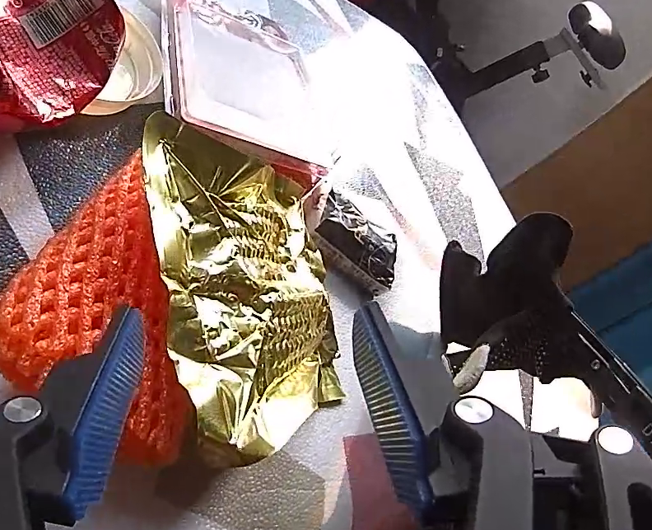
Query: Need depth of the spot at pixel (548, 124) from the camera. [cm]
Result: 133.3 cm
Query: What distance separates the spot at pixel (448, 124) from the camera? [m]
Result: 0.621 m
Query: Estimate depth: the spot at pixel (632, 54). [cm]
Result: 124.4 cm
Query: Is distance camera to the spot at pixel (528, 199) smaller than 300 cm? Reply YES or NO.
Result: YES
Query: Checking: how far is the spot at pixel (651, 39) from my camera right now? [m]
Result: 1.208 m
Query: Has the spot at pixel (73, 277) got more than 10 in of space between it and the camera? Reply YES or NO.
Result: NO
